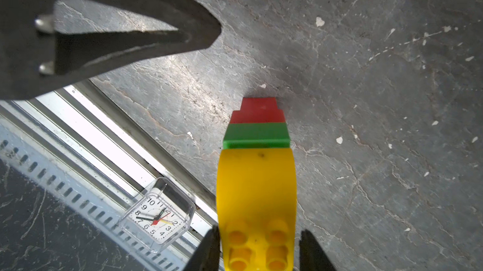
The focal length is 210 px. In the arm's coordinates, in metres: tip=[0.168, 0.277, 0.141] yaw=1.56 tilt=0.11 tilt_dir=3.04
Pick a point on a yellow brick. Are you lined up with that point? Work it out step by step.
Yellow brick: at (257, 176)
Spot straight below the gripper: (263, 240)
Offset right in the image ≈ -0.003 m
Offset up in the image ≈ 0.026 m
Image right, in the arm's axes = (cos(yaw), sin(yaw)) = (cos(1.56), sin(1.56)) = (0.011, 1.000)
Image up, in the arm's axes = (-sin(yaw), cos(yaw)) = (-1.000, 0.011)
Move = offset right × image right + offset up × image up = -0.003 × (0.011, 1.000) + 0.026 × (-1.000, 0.011) = (-0.026, -0.003) m
New position = tip + move = (0.168, 0.277) + (-0.026, -0.003) = (0.142, 0.274) m
Length of the move = √((-0.026)² + (-0.003)²) = 0.026 m
Lined up (within 0.02 m)? 0.026 ≥ 0.02, so no
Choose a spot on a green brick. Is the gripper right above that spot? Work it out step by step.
Green brick: at (240, 139)
Spot straight below the gripper: (263, 240)
Offset right in the image ≈ -0.011 m
Offset up in the image ≈ 0.035 m
Image right, in the arm's axes = (cos(yaw), sin(yaw)) = (cos(1.56), sin(1.56)) = (0.011, 1.000)
Image up, in the arm's axes = (-sin(yaw), cos(yaw)) = (-1.000, 0.011)
Move = offset right × image right + offset up × image up = -0.011 × (0.011, 1.000) + 0.035 × (-1.000, 0.011) = (-0.035, -0.011) m
New position = tip + move = (0.168, 0.277) + (-0.035, -0.011) = (0.133, 0.266) m
Length of the move = √((-0.035)² + (-0.011)²) = 0.037 m
Lined up (within 0.02 m)? 0.037 ≥ 0.02, so no
